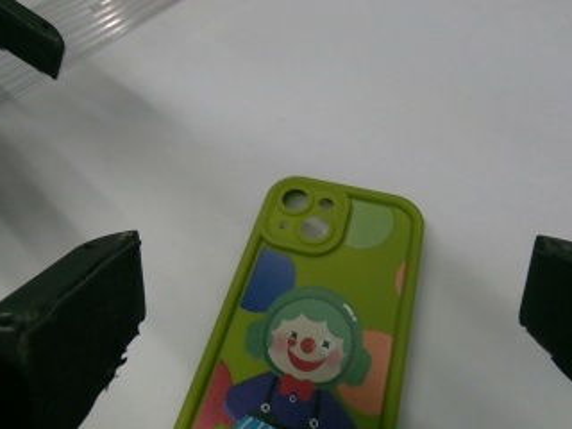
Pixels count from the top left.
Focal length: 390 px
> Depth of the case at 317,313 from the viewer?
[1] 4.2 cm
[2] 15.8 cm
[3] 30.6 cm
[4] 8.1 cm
[2] 15.8 cm
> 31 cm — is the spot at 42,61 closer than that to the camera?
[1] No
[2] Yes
[2] Yes
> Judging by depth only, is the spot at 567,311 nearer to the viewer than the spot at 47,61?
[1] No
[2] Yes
[2] Yes
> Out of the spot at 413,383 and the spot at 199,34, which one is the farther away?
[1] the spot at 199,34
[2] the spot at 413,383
[1] the spot at 199,34
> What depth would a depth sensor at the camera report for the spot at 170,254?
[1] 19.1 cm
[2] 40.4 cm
[1] 19.1 cm
